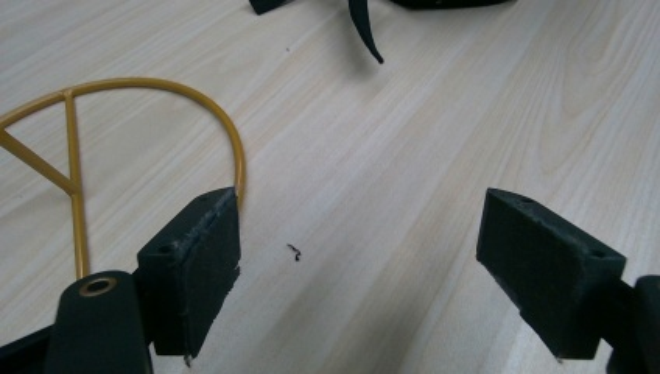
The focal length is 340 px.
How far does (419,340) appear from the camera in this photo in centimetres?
12.3

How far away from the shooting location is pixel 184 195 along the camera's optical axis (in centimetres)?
16.0

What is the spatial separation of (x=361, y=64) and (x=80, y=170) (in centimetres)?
16.4

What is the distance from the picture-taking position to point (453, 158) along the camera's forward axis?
165 millimetres

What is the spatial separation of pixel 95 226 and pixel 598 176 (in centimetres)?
23.3

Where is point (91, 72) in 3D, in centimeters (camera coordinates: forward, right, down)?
(21.0, -15.0, -7.2)

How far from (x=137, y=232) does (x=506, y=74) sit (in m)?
0.213

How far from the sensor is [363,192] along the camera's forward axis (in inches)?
6.19

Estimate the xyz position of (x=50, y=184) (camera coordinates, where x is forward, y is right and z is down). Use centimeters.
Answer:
(16.6, -13.9, -0.1)

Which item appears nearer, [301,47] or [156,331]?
[156,331]

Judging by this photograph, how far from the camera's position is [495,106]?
0.598 feet

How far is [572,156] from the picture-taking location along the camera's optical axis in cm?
16.3

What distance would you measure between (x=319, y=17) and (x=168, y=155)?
0.138 meters

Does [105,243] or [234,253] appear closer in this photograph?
[234,253]

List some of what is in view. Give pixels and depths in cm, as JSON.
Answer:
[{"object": "cap strap", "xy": [366, 27], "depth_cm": 18.7}]

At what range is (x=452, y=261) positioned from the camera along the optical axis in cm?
13.8

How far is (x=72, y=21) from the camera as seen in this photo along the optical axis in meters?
0.242

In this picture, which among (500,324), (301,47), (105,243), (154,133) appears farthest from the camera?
(301,47)
